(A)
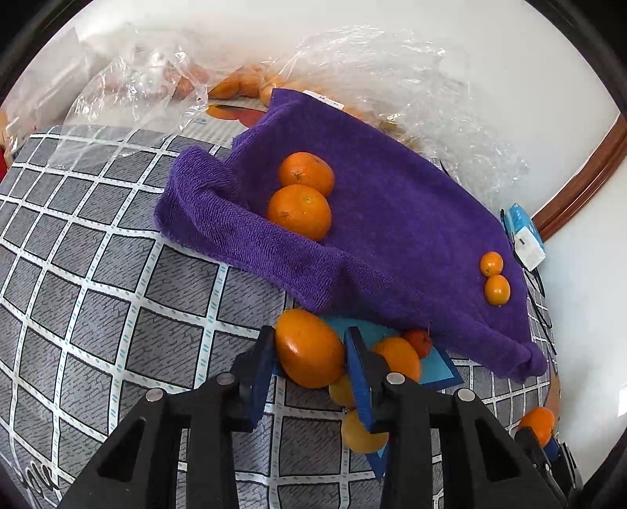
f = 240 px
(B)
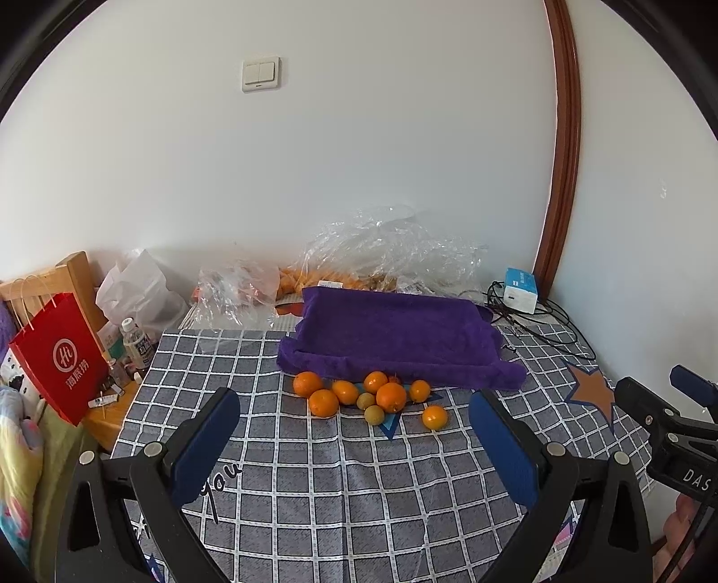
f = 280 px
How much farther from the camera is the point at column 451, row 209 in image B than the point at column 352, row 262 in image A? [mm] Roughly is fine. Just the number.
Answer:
509
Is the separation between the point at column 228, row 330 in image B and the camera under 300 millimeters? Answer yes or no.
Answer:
no
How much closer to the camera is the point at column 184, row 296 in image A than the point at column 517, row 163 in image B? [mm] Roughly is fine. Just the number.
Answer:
444
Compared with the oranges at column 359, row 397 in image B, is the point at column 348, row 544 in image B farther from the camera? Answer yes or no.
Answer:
no
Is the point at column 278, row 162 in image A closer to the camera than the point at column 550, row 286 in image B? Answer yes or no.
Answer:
yes
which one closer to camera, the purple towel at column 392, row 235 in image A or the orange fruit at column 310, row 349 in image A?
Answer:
orange fruit
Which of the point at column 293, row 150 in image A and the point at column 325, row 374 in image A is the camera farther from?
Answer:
point at column 293, row 150 in image A
